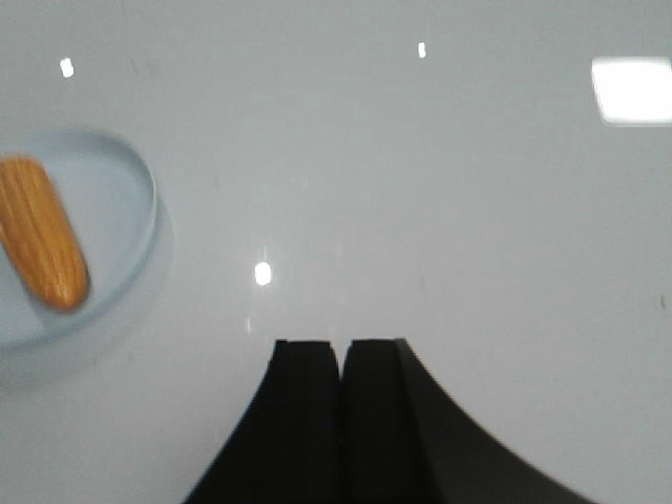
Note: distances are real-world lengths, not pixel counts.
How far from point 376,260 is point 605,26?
1.097ft

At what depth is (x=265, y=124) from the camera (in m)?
0.458

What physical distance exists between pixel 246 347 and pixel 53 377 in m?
0.127

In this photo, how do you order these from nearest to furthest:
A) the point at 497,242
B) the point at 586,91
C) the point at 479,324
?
the point at 479,324
the point at 497,242
the point at 586,91

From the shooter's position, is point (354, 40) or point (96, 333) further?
point (354, 40)

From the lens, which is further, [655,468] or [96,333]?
[96,333]

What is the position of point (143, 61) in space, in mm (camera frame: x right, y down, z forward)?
(-190, -179, 523)

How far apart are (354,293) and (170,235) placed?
5.92 inches

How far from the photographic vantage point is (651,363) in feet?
1.019

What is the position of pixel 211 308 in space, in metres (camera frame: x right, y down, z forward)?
(-0.084, 0.047, 0.358)

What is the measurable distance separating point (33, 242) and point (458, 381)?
0.297 m

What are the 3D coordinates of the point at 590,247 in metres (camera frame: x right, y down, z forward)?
(0.178, 0.005, 0.359)

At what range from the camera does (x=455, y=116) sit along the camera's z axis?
1.452 ft

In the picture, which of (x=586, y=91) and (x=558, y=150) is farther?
(x=586, y=91)

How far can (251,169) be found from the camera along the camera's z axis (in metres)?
0.428

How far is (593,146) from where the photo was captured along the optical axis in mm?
410

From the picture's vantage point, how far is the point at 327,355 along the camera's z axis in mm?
104

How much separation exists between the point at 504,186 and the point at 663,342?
0.484 feet

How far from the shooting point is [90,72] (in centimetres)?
52.0

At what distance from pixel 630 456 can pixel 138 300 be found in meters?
0.319

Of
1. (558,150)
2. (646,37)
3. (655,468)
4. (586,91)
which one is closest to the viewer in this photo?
(655,468)

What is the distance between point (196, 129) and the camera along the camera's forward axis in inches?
18.16

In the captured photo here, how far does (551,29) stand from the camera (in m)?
0.494
